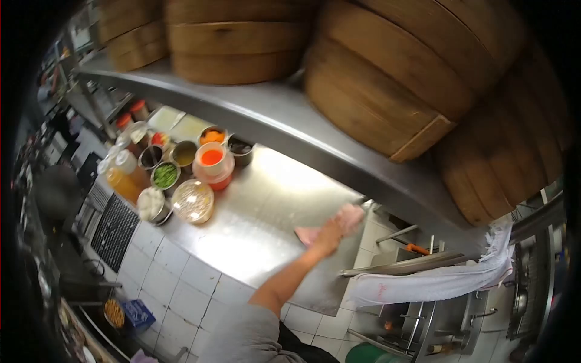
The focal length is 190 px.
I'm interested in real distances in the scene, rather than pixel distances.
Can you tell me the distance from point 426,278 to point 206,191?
63.2 centimetres

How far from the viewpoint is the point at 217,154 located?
0.543 m

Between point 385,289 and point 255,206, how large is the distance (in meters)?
0.507

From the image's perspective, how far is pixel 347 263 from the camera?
0.636 m

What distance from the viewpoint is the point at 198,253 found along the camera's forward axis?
1.803 ft

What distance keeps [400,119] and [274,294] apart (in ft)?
1.378

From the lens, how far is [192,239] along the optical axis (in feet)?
1.853

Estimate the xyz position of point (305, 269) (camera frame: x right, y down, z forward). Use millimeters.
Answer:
(33, 225, 497)

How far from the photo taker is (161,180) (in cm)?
53.0

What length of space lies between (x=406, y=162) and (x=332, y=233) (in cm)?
46.9

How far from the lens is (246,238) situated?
606 millimetres

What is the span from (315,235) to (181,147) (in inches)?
23.53

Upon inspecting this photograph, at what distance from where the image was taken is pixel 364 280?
378 millimetres

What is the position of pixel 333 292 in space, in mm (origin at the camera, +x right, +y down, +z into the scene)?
(140, 367, 591)

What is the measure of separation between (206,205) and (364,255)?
145.5 cm

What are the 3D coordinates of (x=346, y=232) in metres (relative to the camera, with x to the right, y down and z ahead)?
(0.199, 0.158, 0.685)

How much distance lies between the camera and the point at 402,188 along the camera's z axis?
0.138 meters

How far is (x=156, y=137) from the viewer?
0.598 meters
